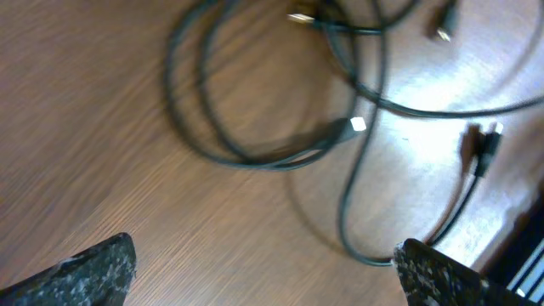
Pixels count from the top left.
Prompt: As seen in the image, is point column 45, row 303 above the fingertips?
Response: no

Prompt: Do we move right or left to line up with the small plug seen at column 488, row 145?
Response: right

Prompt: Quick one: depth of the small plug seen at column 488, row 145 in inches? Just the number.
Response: 10.0

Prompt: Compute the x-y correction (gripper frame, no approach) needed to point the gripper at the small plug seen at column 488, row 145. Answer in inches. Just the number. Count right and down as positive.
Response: (7.9, 1.3)

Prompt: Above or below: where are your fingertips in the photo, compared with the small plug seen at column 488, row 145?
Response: below

